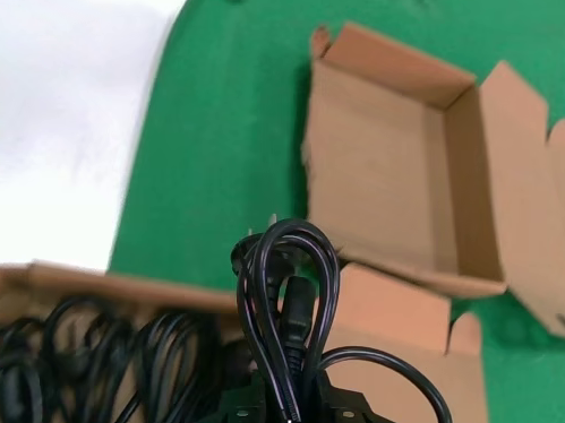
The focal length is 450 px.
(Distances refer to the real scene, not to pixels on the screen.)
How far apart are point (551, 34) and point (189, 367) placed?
766 mm

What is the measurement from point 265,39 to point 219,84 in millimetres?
89

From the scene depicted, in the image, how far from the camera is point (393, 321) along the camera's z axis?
0.374 m

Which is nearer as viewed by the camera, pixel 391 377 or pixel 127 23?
pixel 391 377

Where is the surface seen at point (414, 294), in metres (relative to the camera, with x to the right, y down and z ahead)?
(0.112, 0.071, 0.381)

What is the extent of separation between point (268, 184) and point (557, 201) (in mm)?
392

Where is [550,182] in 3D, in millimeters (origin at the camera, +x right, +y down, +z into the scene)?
(343, -37, 583)

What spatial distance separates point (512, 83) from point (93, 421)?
57.1 cm

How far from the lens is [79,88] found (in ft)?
1.234

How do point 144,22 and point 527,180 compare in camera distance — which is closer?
point 144,22

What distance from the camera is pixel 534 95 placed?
23.32 inches

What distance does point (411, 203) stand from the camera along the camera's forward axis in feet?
1.581

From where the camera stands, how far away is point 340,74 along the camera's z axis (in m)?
0.506

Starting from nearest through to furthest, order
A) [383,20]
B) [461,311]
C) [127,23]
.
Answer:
1. [127,23]
2. [461,311]
3. [383,20]

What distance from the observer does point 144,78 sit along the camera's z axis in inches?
16.00

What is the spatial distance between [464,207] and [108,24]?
0.407m

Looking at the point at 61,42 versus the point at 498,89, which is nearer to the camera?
the point at 61,42

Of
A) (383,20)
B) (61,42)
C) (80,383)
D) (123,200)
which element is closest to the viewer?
(80,383)

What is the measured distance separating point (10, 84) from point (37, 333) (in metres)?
0.207

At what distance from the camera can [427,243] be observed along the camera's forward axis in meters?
0.470

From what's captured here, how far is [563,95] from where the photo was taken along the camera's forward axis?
26.96 inches

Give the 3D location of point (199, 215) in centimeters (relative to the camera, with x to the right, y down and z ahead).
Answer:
(-7.1, 0.4, 37.7)

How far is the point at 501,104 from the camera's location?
0.541 metres
